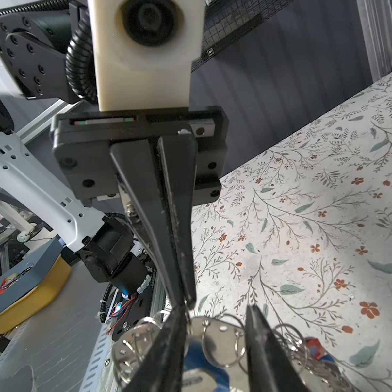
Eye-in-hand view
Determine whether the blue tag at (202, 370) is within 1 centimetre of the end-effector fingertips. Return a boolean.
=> false
